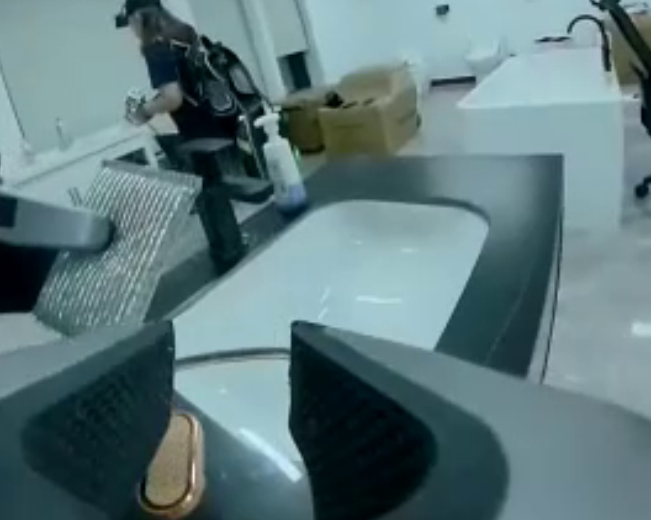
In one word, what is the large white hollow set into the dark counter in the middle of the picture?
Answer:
Sink
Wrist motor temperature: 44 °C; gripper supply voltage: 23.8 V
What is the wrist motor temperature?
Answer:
44 °C
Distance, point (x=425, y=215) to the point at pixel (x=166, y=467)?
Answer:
491mm.
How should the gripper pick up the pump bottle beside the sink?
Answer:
Grip its body, keeping it upright
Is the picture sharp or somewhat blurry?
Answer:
Somewhat blurry
